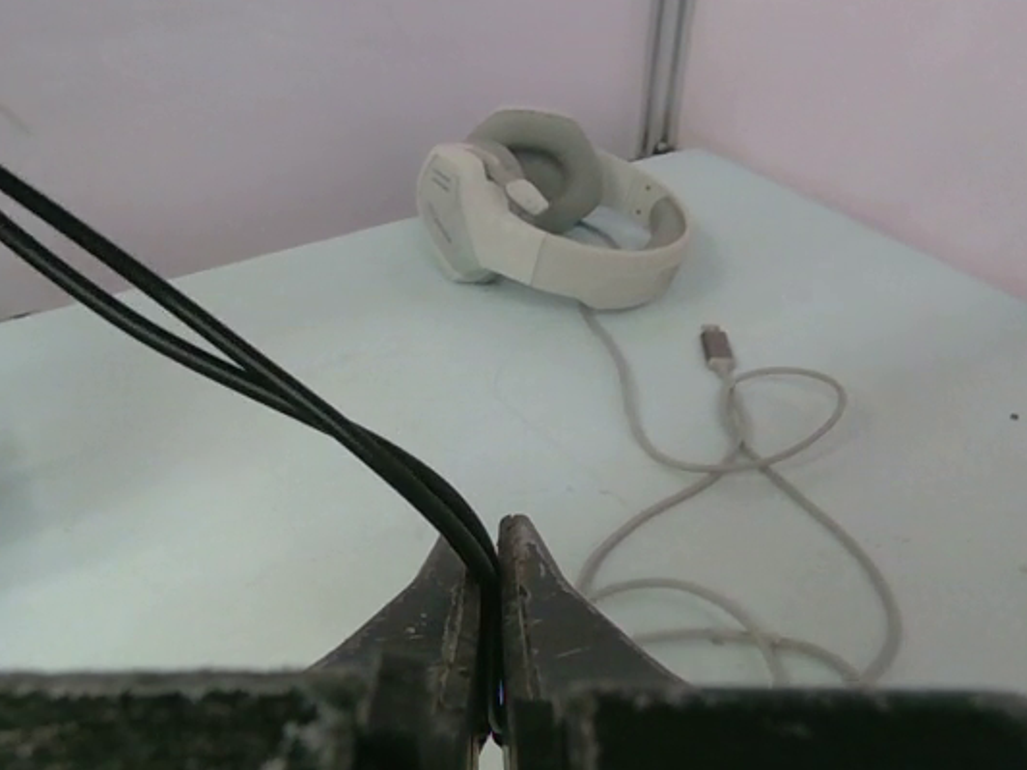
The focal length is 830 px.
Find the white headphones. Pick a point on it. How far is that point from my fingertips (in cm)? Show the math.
Where the fingertips would meet: at (491, 535), depth ≈ 14.9 cm
White headphones: at (520, 182), depth ≈ 56.9 cm
Forward = object depth - fingertip depth = 56.9 - 14.9 = 42.0 cm
Right of the fingertips ≈ 1.8 cm
Down from the fingertips ≈ -19.1 cm
Distance = sqrt(forward^2 + right^2 + down^2) = sqrt(42.0^2 + 1.8^2 + (-19.1)^2) = 46.2 cm
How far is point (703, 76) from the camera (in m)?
0.828
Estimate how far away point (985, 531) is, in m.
0.437
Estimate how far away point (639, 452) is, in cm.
48.7
